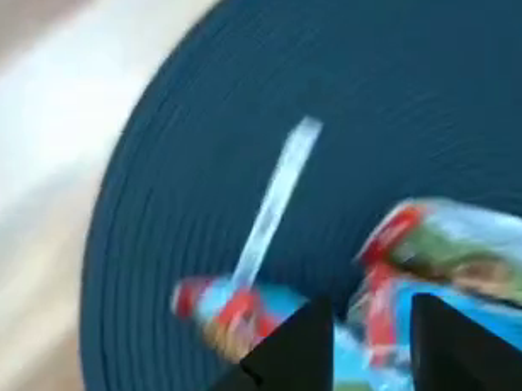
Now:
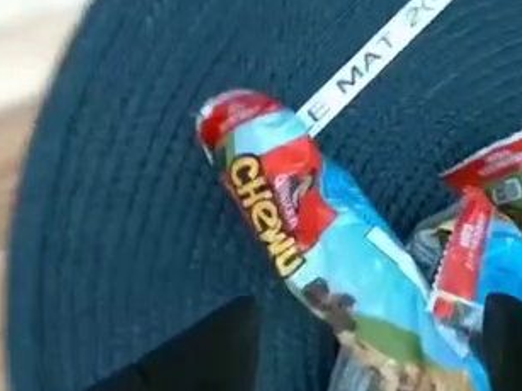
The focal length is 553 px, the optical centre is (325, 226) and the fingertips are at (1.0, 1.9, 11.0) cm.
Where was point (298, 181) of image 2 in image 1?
[249, 313]
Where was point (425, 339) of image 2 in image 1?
[374, 385]
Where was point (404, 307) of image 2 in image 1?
[353, 368]
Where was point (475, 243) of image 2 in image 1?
[387, 303]
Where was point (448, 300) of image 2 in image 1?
[380, 351]
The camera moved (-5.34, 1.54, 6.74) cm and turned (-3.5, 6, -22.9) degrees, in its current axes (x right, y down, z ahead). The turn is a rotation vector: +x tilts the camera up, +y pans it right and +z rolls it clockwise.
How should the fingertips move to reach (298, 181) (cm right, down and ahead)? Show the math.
Match in image 1: (249, 313)
Lens distortion: small
Without the rotation = (249, 313) rotated by (3.5, -6, 22.9) degrees = (169, 233)
Shift in x = 169 - 298 = -129 px
Pixels from centre = 169 - 325 = -156 px
Depth = (focal length * move right - pixels from centre * move ahead) / shift = (553 * (-5.34) - (-156) * 6.74) / (-129) = (-2953.02 - (-1051.44)) / (-129) = -1901.58 / (-129) = 14.7 cm
Right of the camera = (x - centre x) * depth / focal length = (298 - 325) * 14.7 / 553 = -0.7 cm
Down from the camera = (y - centre y) * depth / focal length = (181 - 226) * 14.7 / 553 = -1.2 cm
From the fingertips = (right, down, depth) - fingertips = (-0.7, -1.2, 14.7) - (1.0, 1.9, 11.0) = (-1.7, -3.1, 3.7) cm
If I closed now, would that point be between the fingertips? no
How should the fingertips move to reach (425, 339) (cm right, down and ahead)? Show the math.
Match in image 1: (374, 385)
Lens distortion: small
Without the rotation = (374, 385) rotated by (3.5, -6, 22.9) degrees = (259, 345)
Shift in x = 259 - 425 = -166 px
Pixels from centre = 259 - 325 = -66 px
Depth = (focal length * move right - pixels from centre * move ahead) / shift = (553 * (-5.34) - (-66) * 6.74) / (-166) = (-2953.02 - (-444.84)) / (-166) = -2508.18 / (-166) = 15.1 cm
Right of the camera = (x - centre x) * depth / focal length = (425 - 325) * 15.1 / 553 = 2.7 cm
Down from the camera = (y - centre y) * depth / focal length = (339 - 226) * 15.1 / 553 = 3.1 cm
From the fingertips = (right, down, depth) - fingertips = (2.7, 3.1, 15.1) - (1.0, 1.9, 11.0) = (1.7, 1.2, 4.1) cm
If I closed now, would that point be between the fingertips? no
